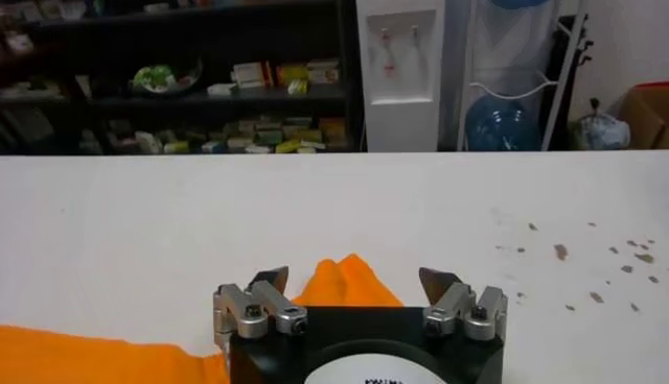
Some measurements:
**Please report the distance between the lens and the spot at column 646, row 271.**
24.6cm

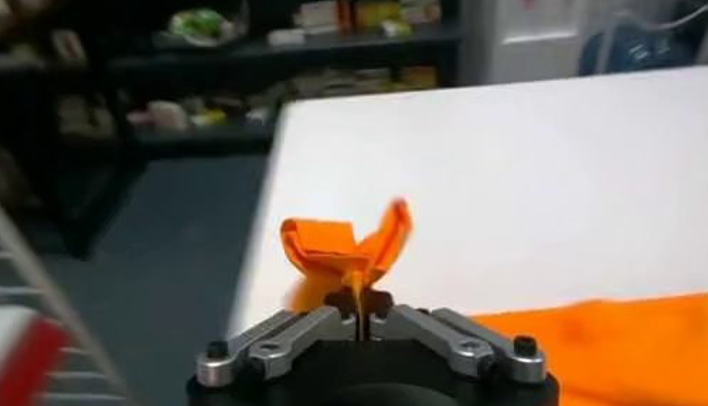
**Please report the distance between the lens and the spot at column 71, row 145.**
200.8cm

